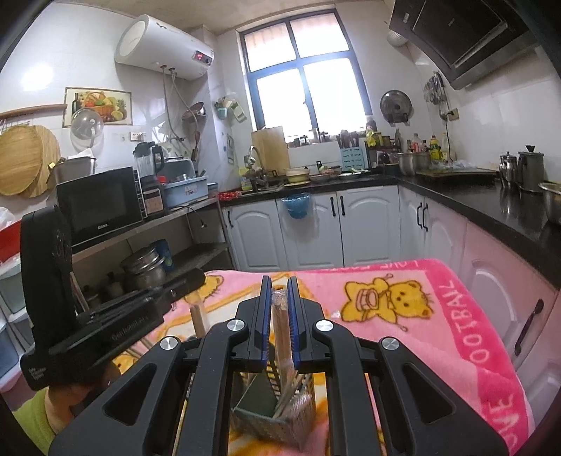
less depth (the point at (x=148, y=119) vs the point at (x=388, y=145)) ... the point at (x=148, y=119)
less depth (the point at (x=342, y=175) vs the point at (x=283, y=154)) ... the point at (x=342, y=175)
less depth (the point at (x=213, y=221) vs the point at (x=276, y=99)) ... the point at (x=213, y=221)
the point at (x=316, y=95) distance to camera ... 1.74 meters
